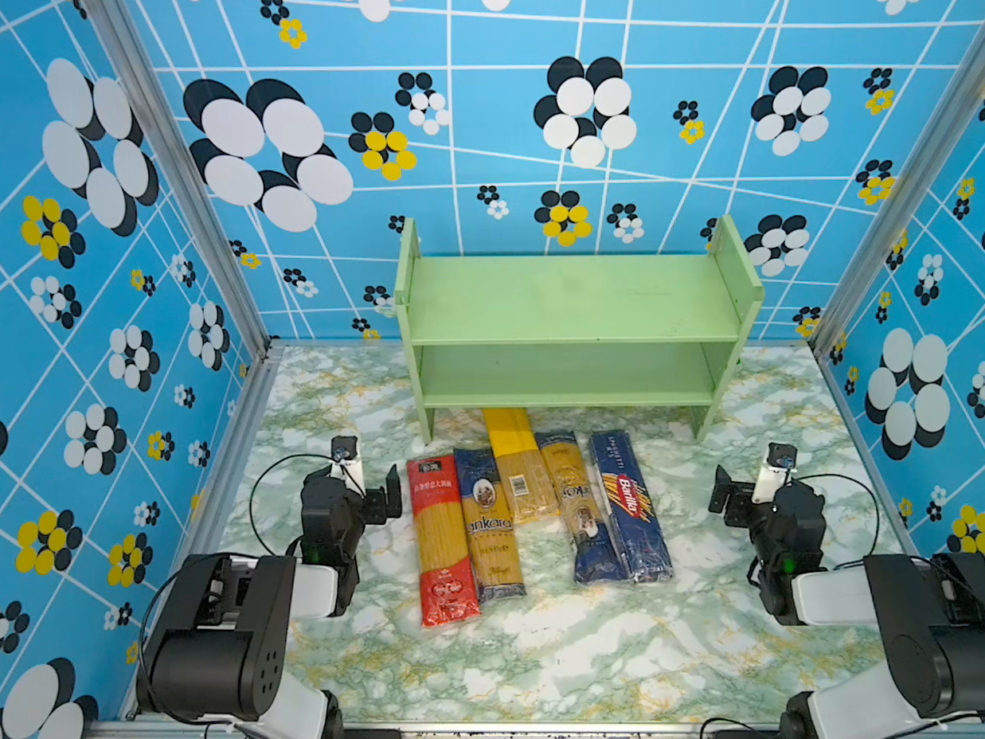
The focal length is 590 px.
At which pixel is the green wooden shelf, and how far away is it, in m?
(610, 332), 0.859 m
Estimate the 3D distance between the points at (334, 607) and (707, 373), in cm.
69.9
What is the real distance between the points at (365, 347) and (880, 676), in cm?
101.4
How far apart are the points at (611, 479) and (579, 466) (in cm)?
6.7
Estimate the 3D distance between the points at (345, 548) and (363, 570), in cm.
17.7
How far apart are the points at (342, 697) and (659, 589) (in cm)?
48.4
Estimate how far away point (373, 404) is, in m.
1.130
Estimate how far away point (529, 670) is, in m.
0.826
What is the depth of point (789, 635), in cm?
85.5
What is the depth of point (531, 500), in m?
0.957
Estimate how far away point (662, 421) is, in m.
1.099
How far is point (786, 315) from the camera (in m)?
1.214
